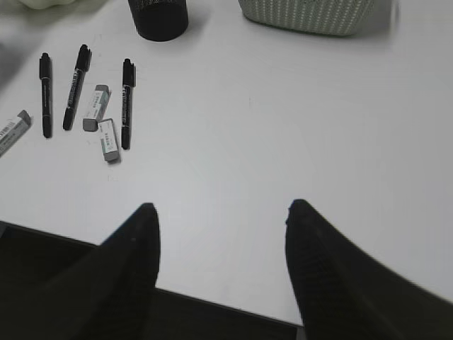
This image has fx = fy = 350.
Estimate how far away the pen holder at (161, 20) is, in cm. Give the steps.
True size ≈ 7.2 cm
Opposite edges: (134, 20), (187, 20)
Size in pixels = 187 - 134 = 53 px
Distance from the camera = focal length * true size / size in pixels = 350 * 7.2 / 53 = 47.5 cm
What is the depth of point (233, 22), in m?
0.496
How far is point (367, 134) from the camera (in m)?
0.388
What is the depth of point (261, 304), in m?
0.301
